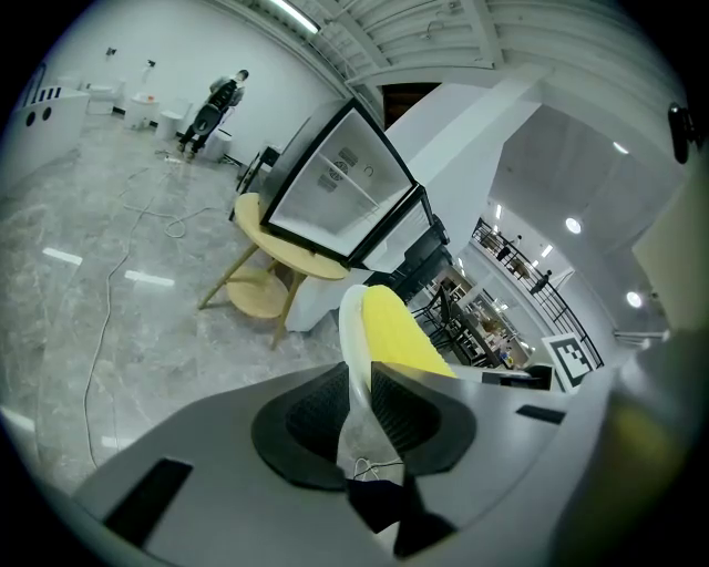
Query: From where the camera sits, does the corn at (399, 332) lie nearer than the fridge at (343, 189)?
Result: Yes
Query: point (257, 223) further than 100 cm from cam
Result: No
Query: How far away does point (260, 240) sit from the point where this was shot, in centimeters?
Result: 47.3 cm.
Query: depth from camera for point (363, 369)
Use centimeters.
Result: It's about 11.7 cm away.
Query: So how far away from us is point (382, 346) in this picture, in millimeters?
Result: I'd say 129 mm.
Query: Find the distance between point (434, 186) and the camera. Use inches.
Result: It's roughly 30.8 in from the lens.
